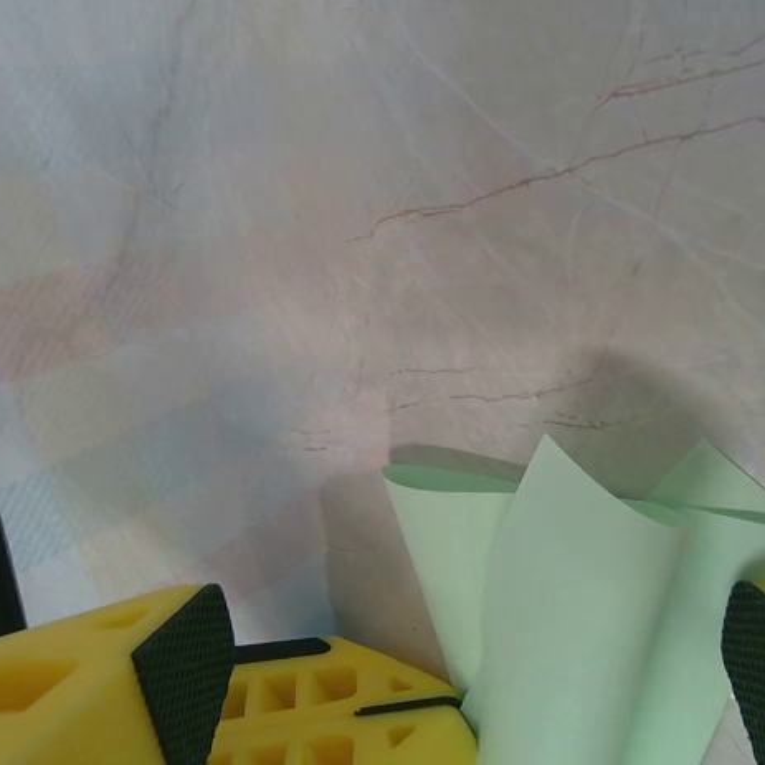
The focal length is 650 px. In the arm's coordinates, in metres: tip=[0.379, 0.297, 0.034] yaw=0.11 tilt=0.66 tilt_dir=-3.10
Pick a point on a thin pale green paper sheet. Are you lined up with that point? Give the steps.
Thin pale green paper sheet: pixel (602, 590)
Where the gripper would land if lowered vertically: (547, 547)
Error right in the image ≈ 0.011 m
Error up in the image ≈ -0.003 m
Image right, in the arm's axes = (cos(yaw), sin(yaw)) = (cos(0.11), sin(0.11)) = (0.994, 0.110)
Image up, in the arm's axes = (-sin(yaw), cos(yaw)) = (-0.110, 0.994)
Move = error right × image right + error up × image up = 0.011 × (0.994, 0.110) + (-0.003) × (-0.110, 0.994) = (0.011, -0.002) m
Goal = tip + move = (0.379, 0.297) + (0.011, -0.002) = (0.390, 0.295) m
Distance to move = √(0.011² + (-0.002)²) = 0.011 m
Lined up (within 0.02 m)? 0.011 < 0.02, so yes
